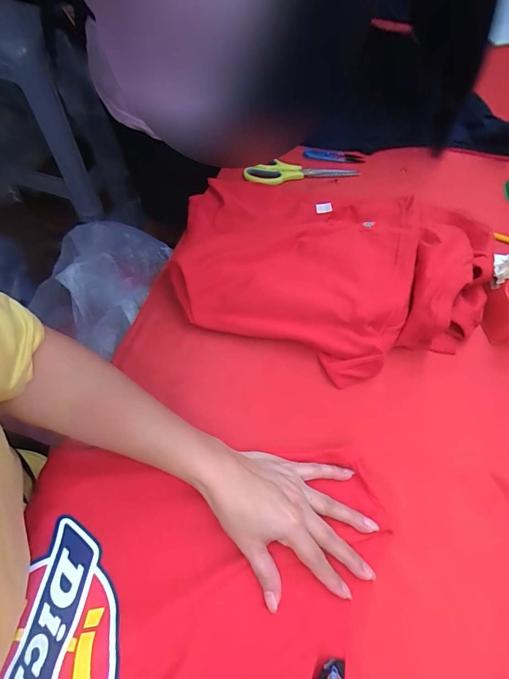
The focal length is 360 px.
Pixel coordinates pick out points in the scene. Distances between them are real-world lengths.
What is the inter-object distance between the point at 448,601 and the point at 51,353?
0.410 metres

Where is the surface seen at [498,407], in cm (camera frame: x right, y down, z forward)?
(27.9, 7.7, 40.8)

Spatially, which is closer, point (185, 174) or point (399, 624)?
point (399, 624)

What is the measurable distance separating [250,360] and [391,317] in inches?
6.74

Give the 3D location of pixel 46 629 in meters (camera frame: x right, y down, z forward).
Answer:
(-0.176, 0.244, 0.302)

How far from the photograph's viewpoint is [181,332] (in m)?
0.441

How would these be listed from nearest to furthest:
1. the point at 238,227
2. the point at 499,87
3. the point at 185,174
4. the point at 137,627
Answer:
the point at 137,627 < the point at 238,227 < the point at 499,87 < the point at 185,174

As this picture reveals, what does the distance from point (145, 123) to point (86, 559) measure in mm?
659

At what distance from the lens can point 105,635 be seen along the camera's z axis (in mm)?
299

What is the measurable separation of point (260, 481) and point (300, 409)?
9.9 centimetres

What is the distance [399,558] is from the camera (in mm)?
329

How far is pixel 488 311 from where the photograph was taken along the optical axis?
43.2 centimetres

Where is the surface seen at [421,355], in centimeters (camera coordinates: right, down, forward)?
(20.1, 1.9, 43.1)

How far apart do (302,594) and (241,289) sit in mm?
315

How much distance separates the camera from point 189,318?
1.431ft

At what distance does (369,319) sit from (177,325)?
0.228 m

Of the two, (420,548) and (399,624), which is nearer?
(399,624)

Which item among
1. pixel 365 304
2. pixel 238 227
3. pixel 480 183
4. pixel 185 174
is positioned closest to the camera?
pixel 365 304

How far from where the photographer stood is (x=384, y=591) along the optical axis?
314mm

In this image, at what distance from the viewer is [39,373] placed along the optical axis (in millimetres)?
302

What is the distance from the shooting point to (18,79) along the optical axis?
1.093m

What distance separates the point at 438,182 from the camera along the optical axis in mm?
583

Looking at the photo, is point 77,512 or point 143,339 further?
point 143,339
